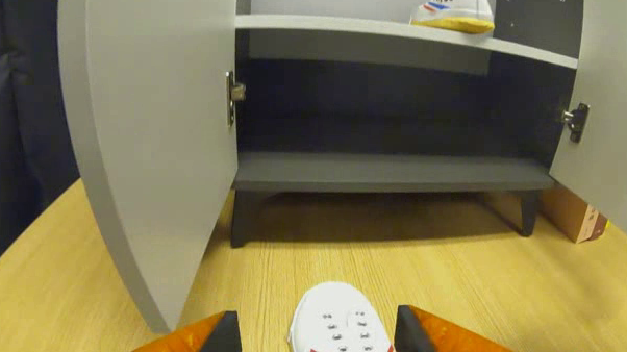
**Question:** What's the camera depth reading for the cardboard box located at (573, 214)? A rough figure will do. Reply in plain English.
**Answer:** About 434 mm from the camera.

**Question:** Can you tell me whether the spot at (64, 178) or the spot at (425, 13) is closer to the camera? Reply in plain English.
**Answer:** That would be the spot at (425, 13).

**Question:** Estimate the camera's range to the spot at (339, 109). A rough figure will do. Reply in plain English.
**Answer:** The camera is 614 mm from the spot at (339, 109).

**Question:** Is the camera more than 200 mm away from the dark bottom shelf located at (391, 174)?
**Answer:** Yep

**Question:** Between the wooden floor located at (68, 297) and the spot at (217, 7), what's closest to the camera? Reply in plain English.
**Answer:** The spot at (217, 7) is nearer.

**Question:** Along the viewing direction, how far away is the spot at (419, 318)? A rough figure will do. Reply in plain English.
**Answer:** The camera is 133 mm from the spot at (419, 318).

